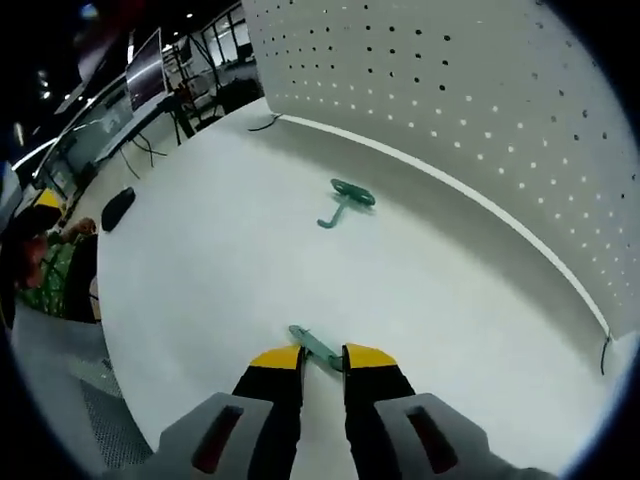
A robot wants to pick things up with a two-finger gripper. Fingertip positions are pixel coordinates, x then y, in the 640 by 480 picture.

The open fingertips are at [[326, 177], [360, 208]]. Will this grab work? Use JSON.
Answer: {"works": false, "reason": "slips"}

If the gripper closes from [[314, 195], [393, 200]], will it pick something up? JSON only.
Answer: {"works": false, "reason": "slips"}

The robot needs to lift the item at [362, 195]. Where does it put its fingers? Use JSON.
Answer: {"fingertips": [[310, 207], [388, 191]]}

